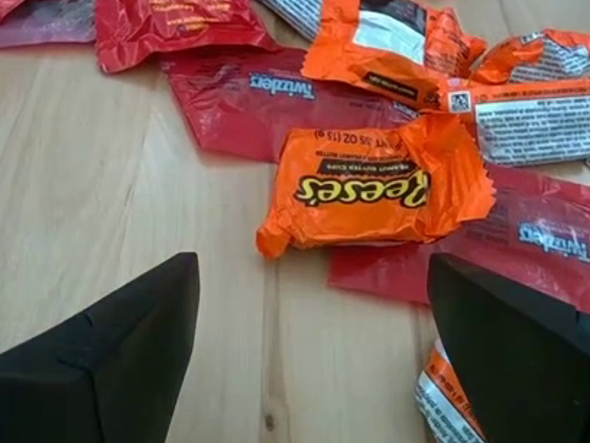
what is distance of the red candy packet located at <248, 97> to the camera
It's roughly 0.179 metres from the lens.

So how long's the orange packet located at <372, 184>?
About 0.065 metres.

What is the direct line distance between the red candy packet located at <248, 97> and the orange packet located at <372, 184>?
My estimate is 0.060 metres.

